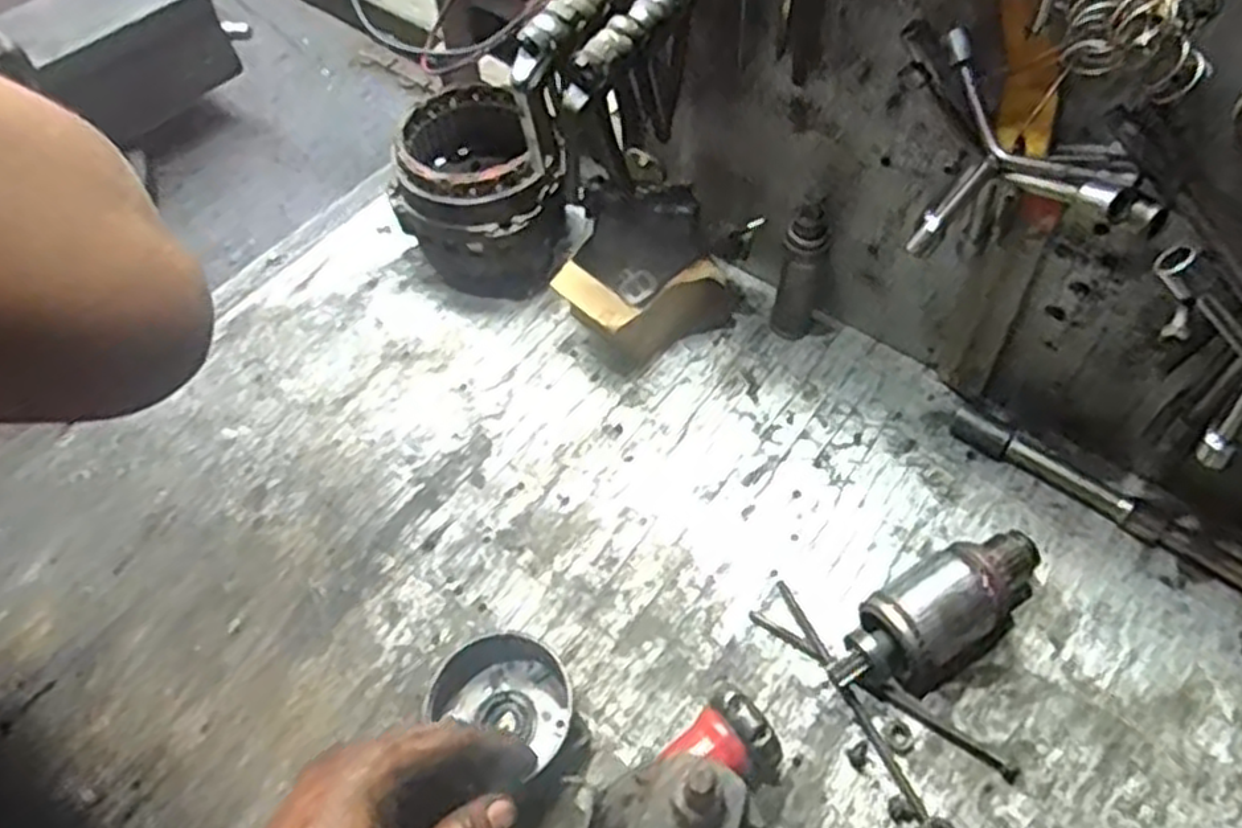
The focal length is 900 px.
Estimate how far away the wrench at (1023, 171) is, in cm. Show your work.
Opposite edges: (922, 216), (1159, 216)
Real span parallel to the image plane ~ 12.1 cm
Apparent span = 1159 - 922 = 237 px
Distance from the camera = focal length * real span / apparent span = 900 * 12.1 / 237 = 45.9 cm
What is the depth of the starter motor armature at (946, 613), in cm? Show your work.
Opposite edges: (834, 685), (1036, 547)
Real span parallel to the image plane ~ 14.6 cm
Apparent span = sqrt((1036 - 834)**2 + (685 - 547)**2) = 245 px
Distance from the camera = focal length * real span / apparent span = 900 * 14.6 / 245 = 53.6 cm
